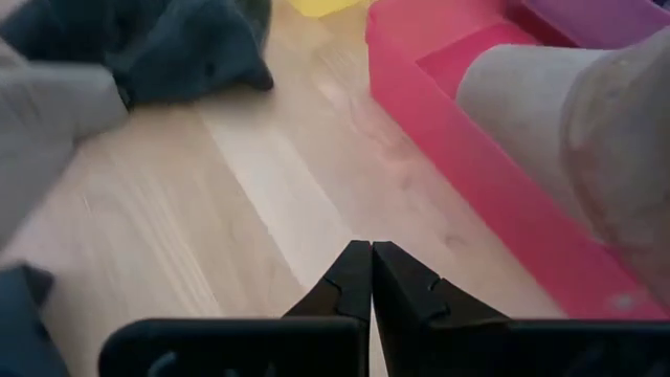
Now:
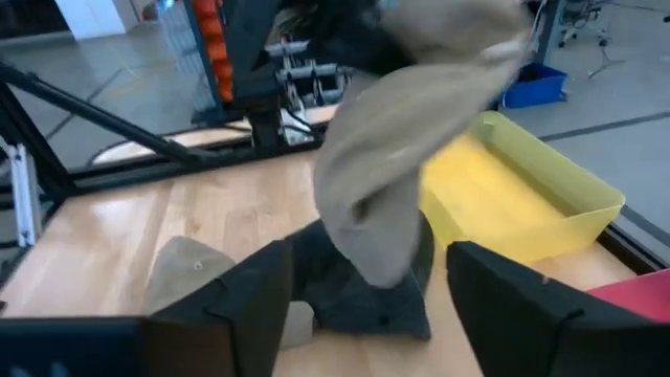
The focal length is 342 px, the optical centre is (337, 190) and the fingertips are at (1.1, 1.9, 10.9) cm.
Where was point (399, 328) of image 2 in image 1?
[228, 75]
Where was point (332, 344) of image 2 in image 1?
[156, 117]
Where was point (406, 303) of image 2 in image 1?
[223, 33]
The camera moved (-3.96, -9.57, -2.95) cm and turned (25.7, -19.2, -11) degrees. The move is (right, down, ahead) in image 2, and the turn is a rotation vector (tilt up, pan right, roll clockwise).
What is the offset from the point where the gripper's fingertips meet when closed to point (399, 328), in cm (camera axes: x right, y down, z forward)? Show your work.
In image 1: (228, 75)
Lens distortion: small
With the camera's turn undone = (228, 75) rotated by (-25.7, 19.2, 11) degrees = (357, 228)
Shift in y = 228 - 328 = -100 px
Pixels from centre = 228 - 190 = 38 px
Depth = (focal length * move down - pixels from centre * move ahead) / shift = (342 * (-9.57) - 38 * (-2.95)) / (-100) = (-3272.94 - (-112.1)) / (-100) = -3160.84 / (-100) = 31.6 cm
Right of the camera ≈ 5.7 cm
Down from the camera ≈ 12.9 cm
Offset = (right, down, depth) - fingertips = (5.7, 12.9, 31.6) - (1.1, 1.9, 10.9) = (4.6, 11.0, 20.7) cm
If I closed now, would that point be between the fingertips? no
